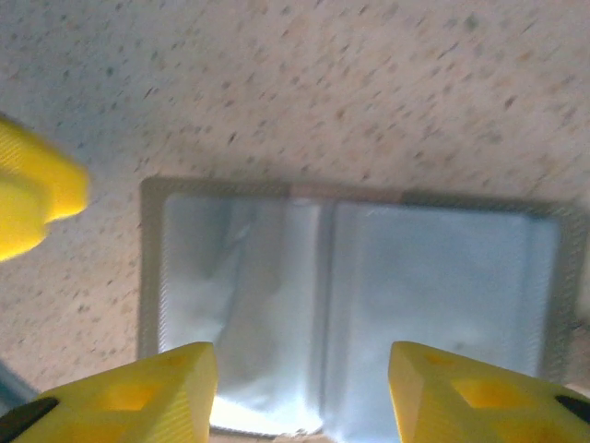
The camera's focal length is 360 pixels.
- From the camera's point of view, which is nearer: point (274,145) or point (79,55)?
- point (274,145)
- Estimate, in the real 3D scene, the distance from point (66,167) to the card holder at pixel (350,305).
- 110 millimetres
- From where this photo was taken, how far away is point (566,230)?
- 118 millimetres
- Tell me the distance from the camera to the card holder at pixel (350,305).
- 136 millimetres
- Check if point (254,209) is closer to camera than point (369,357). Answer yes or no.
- no
